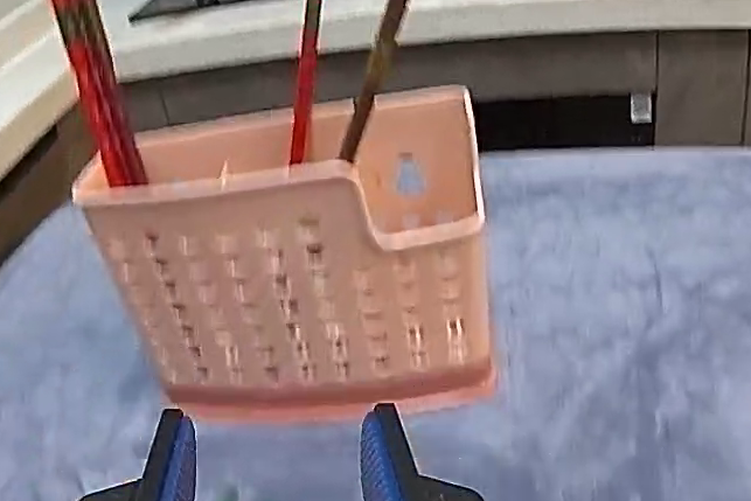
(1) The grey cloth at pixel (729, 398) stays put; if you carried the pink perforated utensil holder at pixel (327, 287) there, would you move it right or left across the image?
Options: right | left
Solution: right
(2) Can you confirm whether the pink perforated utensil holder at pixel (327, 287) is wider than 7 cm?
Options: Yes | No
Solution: Yes
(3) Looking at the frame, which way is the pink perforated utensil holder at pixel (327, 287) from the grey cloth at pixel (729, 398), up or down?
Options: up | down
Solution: up
